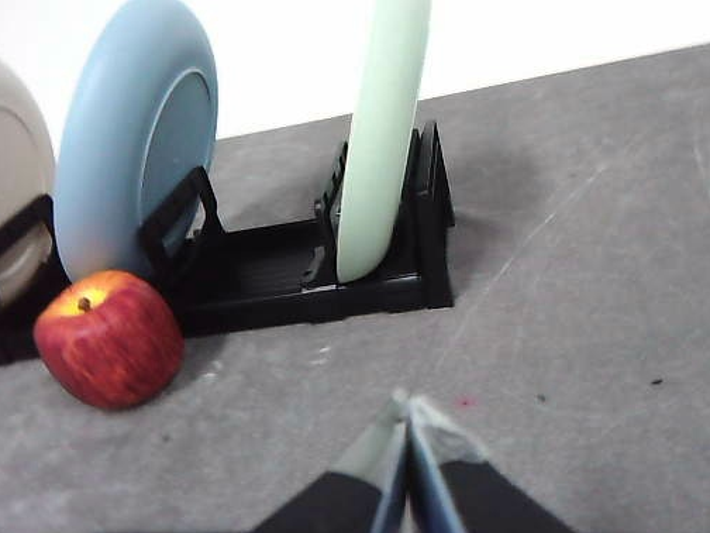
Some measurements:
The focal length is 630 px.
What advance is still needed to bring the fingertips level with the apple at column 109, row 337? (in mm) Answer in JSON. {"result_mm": 182}
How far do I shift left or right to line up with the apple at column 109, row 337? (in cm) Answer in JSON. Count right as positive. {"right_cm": -15.4}
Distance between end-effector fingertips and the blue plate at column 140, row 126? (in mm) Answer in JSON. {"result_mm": 276}
